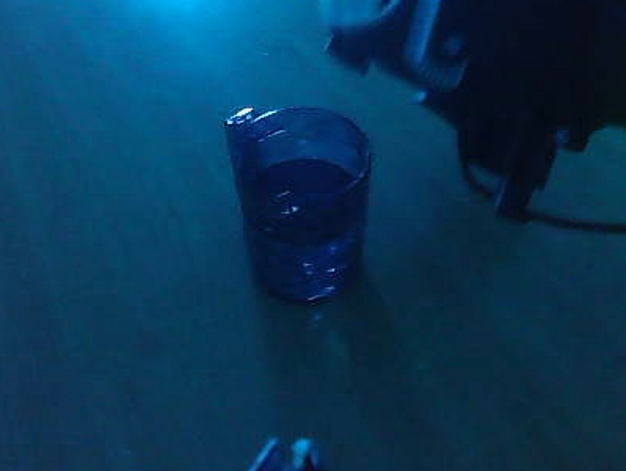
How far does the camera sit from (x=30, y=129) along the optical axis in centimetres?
56.8

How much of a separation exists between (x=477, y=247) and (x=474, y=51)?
20.3cm

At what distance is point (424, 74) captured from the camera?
0.305 meters

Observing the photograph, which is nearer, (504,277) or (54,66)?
(504,277)

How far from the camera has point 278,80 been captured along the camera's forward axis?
23.72 inches

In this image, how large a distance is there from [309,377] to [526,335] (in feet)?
0.442

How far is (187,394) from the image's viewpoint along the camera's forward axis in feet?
1.374

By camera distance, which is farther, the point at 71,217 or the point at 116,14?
the point at 116,14

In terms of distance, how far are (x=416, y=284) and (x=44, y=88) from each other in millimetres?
355

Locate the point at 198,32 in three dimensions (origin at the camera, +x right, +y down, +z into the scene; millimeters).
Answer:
(-105, -186, 649)

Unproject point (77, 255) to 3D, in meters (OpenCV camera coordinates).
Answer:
(-0.155, 0.012, 0.486)

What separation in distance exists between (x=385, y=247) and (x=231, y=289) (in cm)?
10.6

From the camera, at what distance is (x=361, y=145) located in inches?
16.14

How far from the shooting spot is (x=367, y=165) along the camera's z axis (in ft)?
1.284

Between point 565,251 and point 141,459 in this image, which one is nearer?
point 141,459

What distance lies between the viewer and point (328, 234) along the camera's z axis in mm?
403

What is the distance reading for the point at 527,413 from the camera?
404 millimetres

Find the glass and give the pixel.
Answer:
(300, 201)
